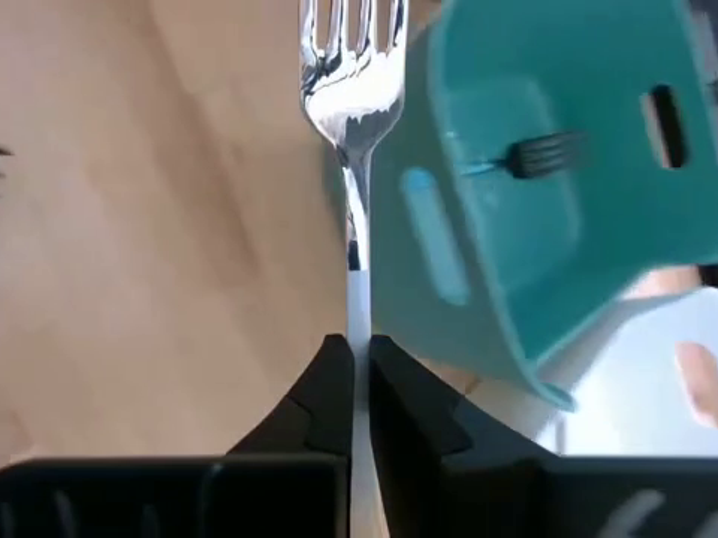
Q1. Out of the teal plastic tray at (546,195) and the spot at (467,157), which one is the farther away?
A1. the teal plastic tray at (546,195)

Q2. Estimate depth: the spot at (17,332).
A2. 5.5 inches

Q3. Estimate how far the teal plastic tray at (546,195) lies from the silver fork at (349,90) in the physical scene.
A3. 9.1 inches

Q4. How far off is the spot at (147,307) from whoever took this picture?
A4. 6.4 inches

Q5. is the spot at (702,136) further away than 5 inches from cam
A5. yes

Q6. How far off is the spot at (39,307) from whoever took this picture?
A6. 5.6 inches

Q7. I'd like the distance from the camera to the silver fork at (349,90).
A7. 4.3 inches

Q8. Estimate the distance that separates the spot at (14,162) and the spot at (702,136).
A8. 12.7 inches

